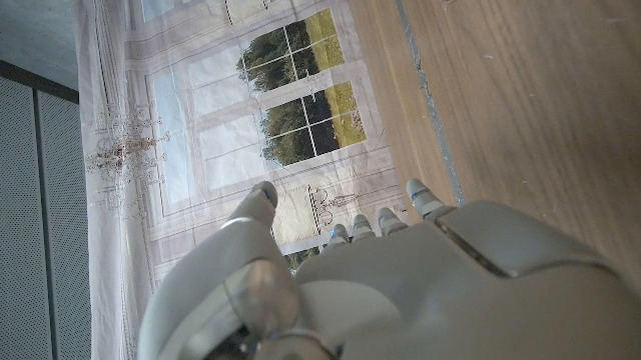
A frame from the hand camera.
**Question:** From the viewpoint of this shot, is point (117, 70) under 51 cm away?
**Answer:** No.

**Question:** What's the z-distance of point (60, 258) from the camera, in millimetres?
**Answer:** Around 762 mm.

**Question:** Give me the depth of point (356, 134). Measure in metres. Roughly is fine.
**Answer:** Around 0.53 m.

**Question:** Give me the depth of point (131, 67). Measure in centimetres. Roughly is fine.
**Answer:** Approximately 66 cm.

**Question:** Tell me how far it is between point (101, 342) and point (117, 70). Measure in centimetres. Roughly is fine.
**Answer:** Roughly 69 cm in a straight line.

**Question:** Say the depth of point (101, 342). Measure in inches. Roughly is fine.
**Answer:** It's 22 in away.

